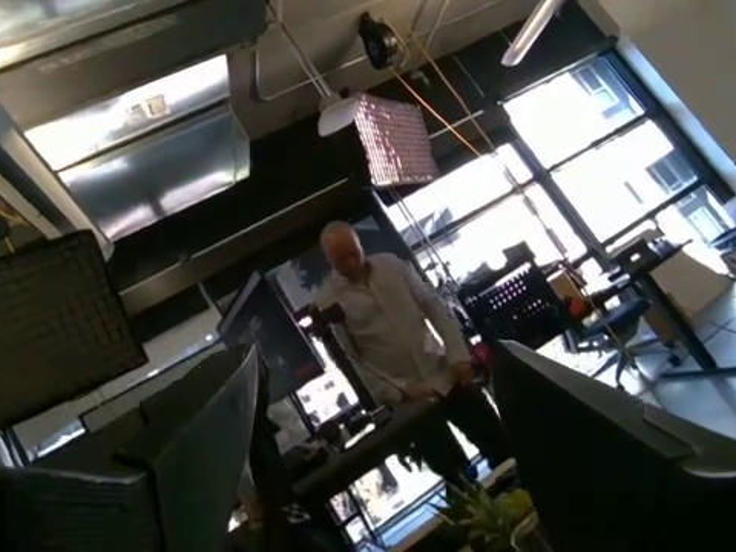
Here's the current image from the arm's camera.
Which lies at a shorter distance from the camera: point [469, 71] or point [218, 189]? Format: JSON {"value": "point [218, 189]"}
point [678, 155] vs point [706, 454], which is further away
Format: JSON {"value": "point [678, 155]"}
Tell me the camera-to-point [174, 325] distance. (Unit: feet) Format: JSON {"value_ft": 11.9}
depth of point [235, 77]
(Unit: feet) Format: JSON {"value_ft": 10.4}
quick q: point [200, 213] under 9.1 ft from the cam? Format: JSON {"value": false}
